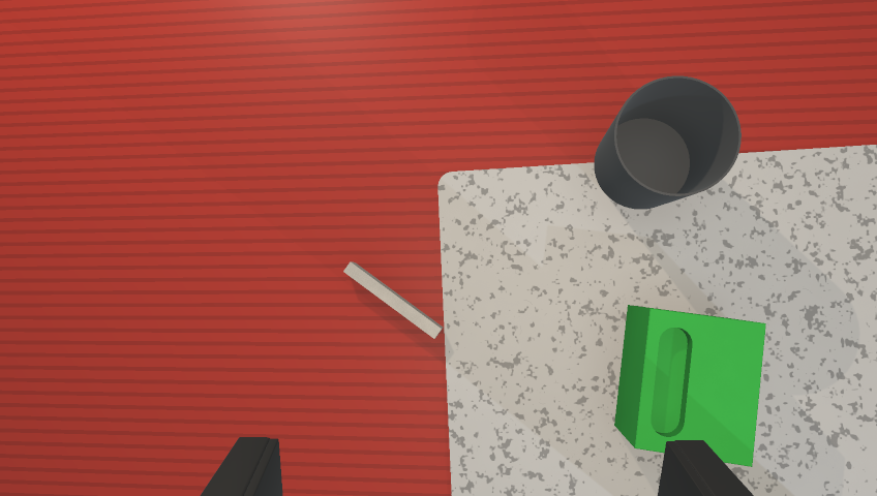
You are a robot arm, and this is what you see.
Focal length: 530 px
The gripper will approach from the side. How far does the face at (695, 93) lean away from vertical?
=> 2 degrees.
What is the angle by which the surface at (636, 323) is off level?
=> 90 degrees.
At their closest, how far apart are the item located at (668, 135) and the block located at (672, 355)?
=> 2.8 in.
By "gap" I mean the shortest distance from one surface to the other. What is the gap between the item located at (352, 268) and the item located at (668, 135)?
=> 6.4 in.
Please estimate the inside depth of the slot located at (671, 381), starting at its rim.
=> 0.3 in.
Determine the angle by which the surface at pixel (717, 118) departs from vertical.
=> 2 degrees.
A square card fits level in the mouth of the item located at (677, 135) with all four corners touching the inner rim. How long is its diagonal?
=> 2.9 in.
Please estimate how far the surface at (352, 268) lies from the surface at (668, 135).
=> 10.3 in.
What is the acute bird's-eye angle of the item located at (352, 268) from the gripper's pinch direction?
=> 35 degrees.
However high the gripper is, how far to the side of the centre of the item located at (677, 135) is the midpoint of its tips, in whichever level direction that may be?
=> 7.0 in.
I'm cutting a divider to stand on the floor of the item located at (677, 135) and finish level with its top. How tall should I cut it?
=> 2.9 in.
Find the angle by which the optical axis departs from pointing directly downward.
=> 7 degrees.
